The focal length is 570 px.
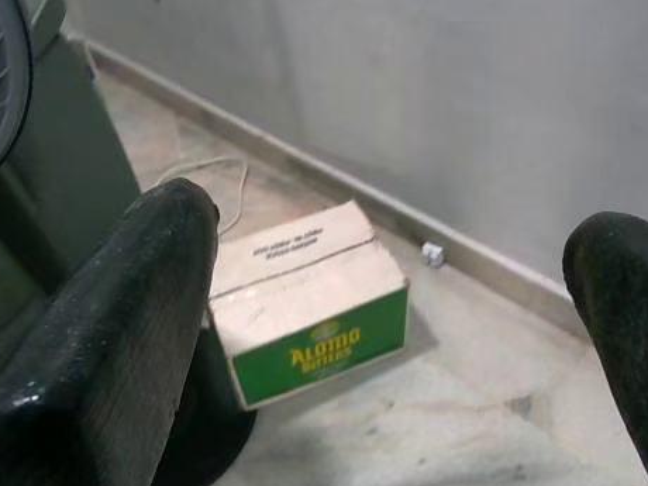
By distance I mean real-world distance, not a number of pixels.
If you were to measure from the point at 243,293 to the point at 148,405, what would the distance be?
30.50 inches

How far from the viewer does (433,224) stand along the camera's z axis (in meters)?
0.989

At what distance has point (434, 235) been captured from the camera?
100.3 cm

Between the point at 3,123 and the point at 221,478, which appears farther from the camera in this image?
the point at 221,478

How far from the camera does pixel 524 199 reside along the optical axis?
2.662 feet

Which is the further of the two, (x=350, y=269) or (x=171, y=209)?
(x=350, y=269)

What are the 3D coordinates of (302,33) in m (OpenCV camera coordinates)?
(-0.034, -0.338, 0.910)

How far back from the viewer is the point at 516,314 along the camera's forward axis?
0.945 metres

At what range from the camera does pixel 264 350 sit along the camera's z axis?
80.3 centimetres

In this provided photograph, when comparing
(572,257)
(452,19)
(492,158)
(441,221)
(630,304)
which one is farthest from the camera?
(441,221)

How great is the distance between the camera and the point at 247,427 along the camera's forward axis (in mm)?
896

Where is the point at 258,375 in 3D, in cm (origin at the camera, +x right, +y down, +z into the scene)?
(-9.3, 19.2, 84.2)

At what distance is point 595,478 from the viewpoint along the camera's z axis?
783 millimetres

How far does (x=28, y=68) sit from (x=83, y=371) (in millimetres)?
403

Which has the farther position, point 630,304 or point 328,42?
point 328,42

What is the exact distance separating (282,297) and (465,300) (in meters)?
0.338

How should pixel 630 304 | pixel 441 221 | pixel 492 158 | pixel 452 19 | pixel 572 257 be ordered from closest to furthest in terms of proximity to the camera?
pixel 630 304, pixel 572 257, pixel 452 19, pixel 492 158, pixel 441 221

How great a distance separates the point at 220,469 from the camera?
86.6cm

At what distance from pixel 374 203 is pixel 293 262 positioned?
0.265 metres

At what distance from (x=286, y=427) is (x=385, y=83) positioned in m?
0.551

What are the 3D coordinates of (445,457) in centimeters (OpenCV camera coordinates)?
(18.0, 31.3, 83.3)

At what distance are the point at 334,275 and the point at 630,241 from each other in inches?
30.22

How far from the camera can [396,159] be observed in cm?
95.7
